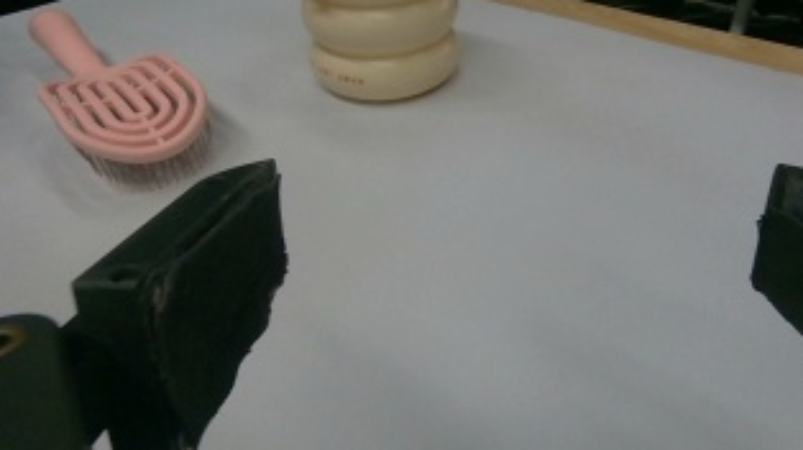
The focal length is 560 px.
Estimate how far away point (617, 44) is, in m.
0.43
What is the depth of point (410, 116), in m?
0.35
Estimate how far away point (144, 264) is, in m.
0.06
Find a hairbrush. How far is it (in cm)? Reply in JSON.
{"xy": [118, 95], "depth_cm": 31.6}
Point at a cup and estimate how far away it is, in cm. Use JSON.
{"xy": [379, 6], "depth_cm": 32.3}
